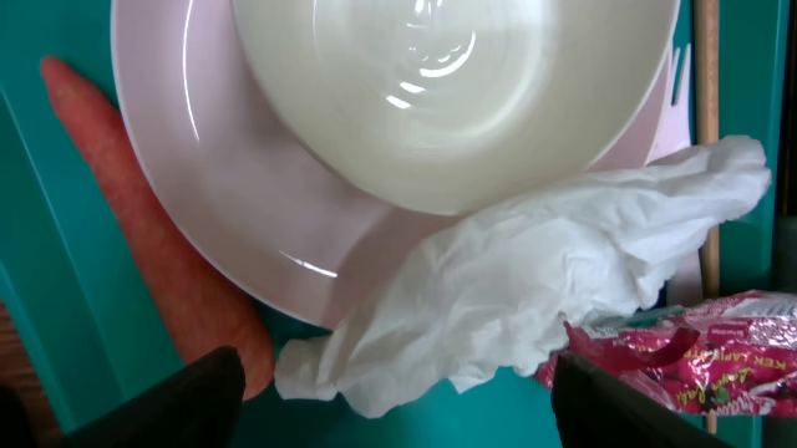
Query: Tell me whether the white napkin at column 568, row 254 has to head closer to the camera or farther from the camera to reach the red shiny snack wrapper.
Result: Farther
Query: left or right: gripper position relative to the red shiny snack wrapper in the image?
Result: Left
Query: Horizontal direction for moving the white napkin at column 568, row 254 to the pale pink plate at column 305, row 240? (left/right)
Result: Left
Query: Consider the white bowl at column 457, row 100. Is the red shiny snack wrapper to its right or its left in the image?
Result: Right
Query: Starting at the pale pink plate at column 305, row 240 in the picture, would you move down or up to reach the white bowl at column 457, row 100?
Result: Up
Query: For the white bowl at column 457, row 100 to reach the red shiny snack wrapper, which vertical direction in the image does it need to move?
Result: Down
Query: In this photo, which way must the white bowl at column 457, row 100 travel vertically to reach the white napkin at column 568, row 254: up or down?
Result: Down
